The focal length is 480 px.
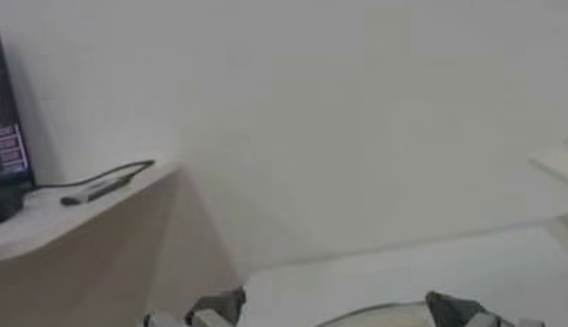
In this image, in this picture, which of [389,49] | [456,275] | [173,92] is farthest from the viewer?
[173,92]

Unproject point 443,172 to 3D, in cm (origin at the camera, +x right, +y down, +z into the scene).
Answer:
(23.6, 1.3, 68.4)

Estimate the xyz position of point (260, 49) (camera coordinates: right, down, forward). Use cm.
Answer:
(-3.3, -16.7, 71.0)

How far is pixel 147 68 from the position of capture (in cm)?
75.2

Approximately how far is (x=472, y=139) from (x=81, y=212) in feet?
1.704

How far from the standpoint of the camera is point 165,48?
741mm

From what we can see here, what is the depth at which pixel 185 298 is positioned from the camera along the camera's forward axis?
81.3 cm

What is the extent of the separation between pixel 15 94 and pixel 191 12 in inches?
13.06

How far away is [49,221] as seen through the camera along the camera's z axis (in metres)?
0.518

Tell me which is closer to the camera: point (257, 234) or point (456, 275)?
point (456, 275)

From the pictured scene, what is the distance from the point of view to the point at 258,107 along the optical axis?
0.726 meters

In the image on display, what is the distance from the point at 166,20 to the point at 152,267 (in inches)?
15.71

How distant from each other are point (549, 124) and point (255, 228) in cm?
46.4

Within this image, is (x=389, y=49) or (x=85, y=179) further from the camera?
(x=85, y=179)

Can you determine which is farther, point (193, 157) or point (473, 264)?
point (193, 157)

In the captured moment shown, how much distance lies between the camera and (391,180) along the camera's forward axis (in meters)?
0.703

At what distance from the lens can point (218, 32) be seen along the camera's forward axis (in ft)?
2.359

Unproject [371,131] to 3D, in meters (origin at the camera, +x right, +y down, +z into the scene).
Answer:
(0.130, -0.046, 0.697)

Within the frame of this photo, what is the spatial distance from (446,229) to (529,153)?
0.534 feet

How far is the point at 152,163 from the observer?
765 mm

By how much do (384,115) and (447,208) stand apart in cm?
16.8

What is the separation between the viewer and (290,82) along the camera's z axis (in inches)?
27.93

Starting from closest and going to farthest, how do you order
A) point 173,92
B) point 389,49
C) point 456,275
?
point 456,275
point 389,49
point 173,92
